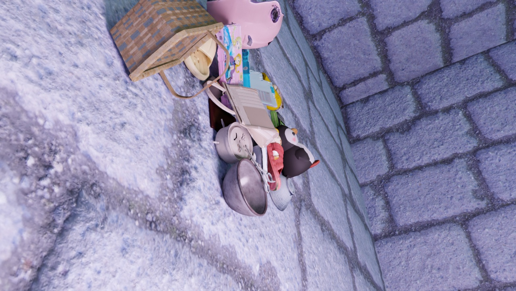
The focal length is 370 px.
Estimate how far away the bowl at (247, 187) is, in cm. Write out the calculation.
Edge pixels: (244, 158), (244, 215)
True size parallel to the image plane ≈ 13.8 cm
Size in the image = 215 - 158 = 57 px
Distance from the camera = focal length × true size / size in the image = 370 × 13.8 / 57 = 89.6 cm
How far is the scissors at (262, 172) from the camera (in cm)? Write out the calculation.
Edge pixels: (245, 145), (269, 193)
True size parallel to the image plane ≈ 13.6 cm
Size in the image = √((269 - 245)² + (193 - 145)²) = 54 px
Distance from the camera = focal length × true size / size in the image = 370 × 13.6 / 54 = 93.2 cm
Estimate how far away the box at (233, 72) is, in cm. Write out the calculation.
Edge pixels: (226, 25), (230, 108)
True size parallel to the image plane ≈ 23.8 cm
Size in the image = √((230 - 226)² + (108 - 25)²) = 83 px
Distance from the camera = focal length × true size / size in the image = 370 × 23.8 / 83 = 106.1 cm
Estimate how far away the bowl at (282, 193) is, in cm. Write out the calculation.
Edge pixels: (291, 179), (274, 204)
True size parallel to the image plane ≈ 9.9 cm
Size in the image = √((291 - 274)² + (204 - 179)²) = 30 px
Distance from the camera = focal length × true size / size in the image = 370 × 9.9 / 30 = 122.1 cm
